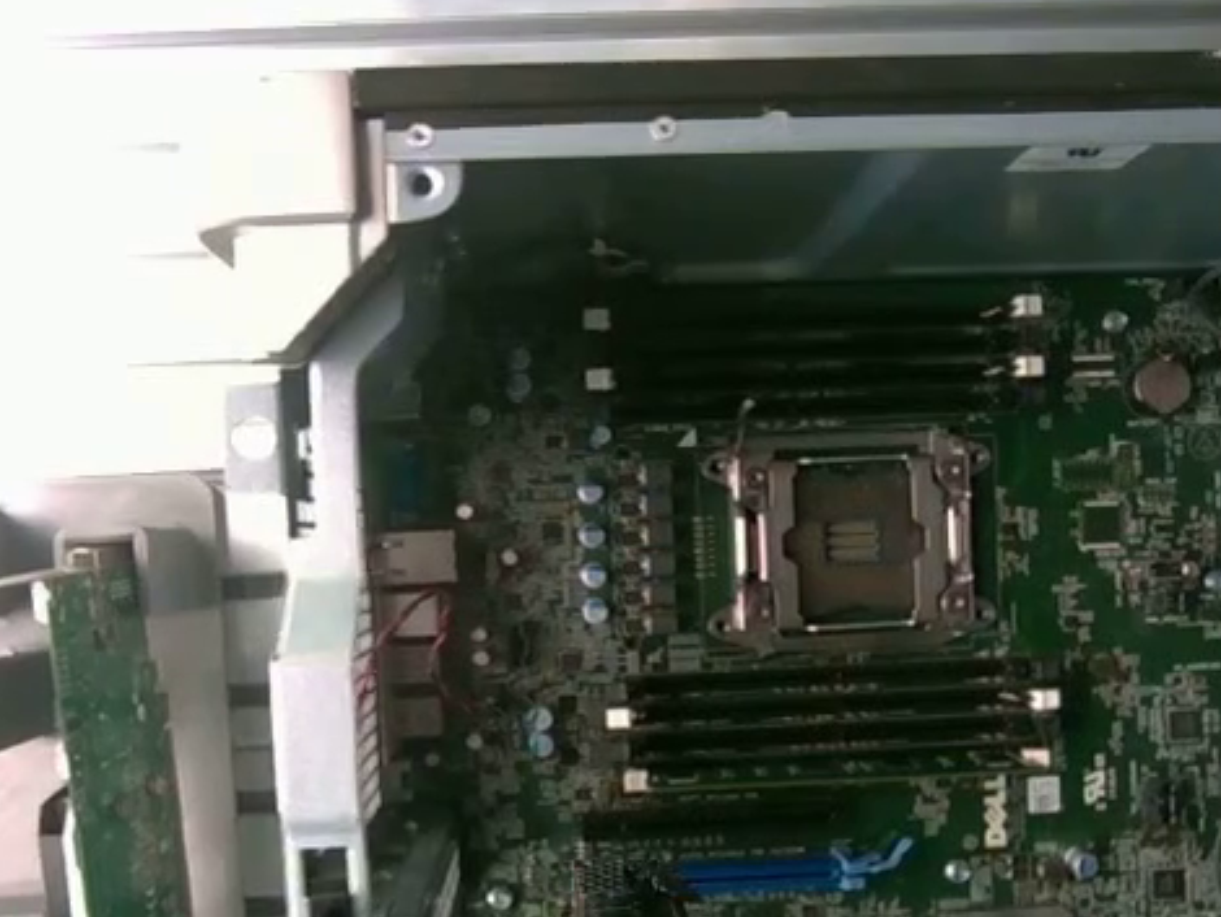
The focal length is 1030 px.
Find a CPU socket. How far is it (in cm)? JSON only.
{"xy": [853, 523], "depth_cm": 36.0}
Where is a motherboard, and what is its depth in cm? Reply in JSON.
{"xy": [824, 635], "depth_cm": 36.0}
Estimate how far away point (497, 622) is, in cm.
35.8
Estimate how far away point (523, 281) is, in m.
0.332
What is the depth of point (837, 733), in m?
0.361
